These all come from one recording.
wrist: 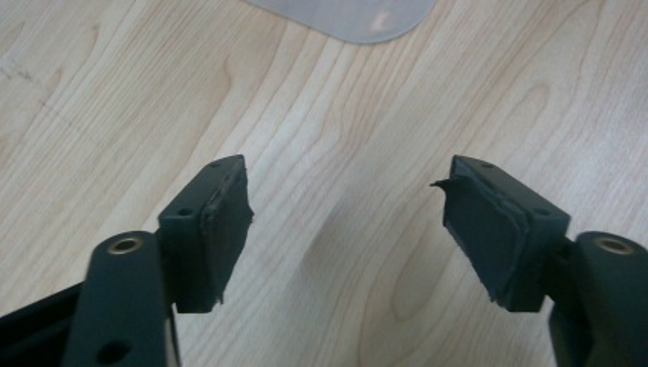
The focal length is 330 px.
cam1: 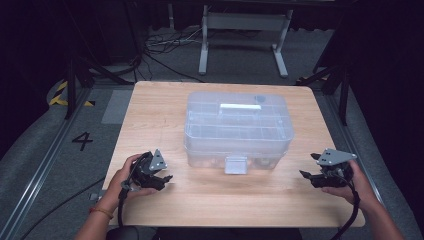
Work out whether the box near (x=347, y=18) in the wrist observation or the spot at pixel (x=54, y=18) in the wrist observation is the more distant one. the spot at pixel (x=54, y=18) in the wrist observation
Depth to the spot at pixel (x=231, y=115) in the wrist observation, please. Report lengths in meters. 0.153 m
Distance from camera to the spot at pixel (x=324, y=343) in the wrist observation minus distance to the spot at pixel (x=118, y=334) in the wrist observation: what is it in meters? 0.067 m
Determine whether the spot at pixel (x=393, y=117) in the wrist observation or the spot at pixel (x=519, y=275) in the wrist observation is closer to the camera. the spot at pixel (x=519, y=275) in the wrist observation
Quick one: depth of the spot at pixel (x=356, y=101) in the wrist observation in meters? 0.142 m
